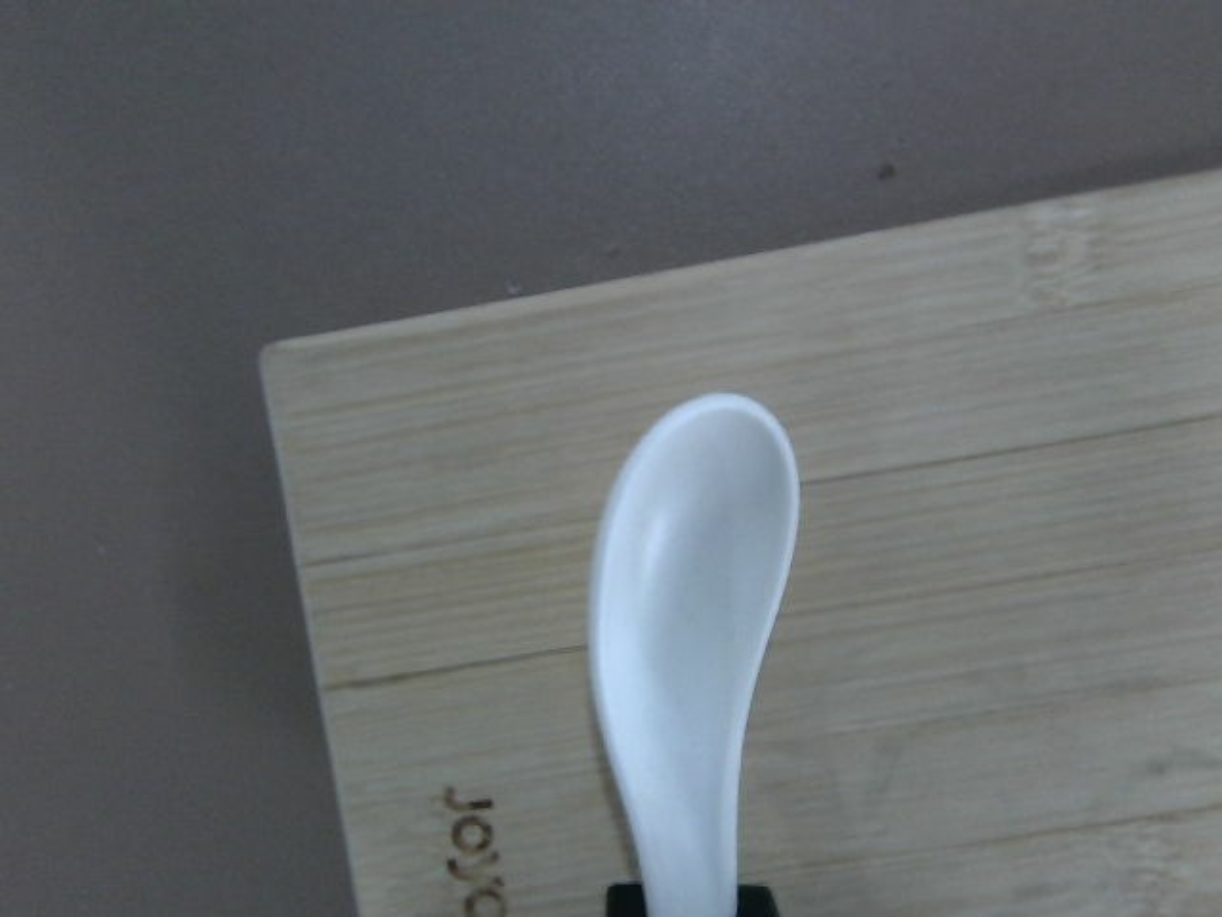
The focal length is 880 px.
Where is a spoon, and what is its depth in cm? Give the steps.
Position in the image: (697, 533)
Endpoints: (642, 878), (719, 395)
Apparent size = √((719 - 642)² + (878 - 395)²) = 489 px
Actual size ≈ 8.2 cm
Distance = focal length · actual size / apparent size = 880 · 8.2 / 489 = 14.8 cm
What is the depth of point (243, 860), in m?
0.18
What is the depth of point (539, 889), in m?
0.16
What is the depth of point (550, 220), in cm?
17.3
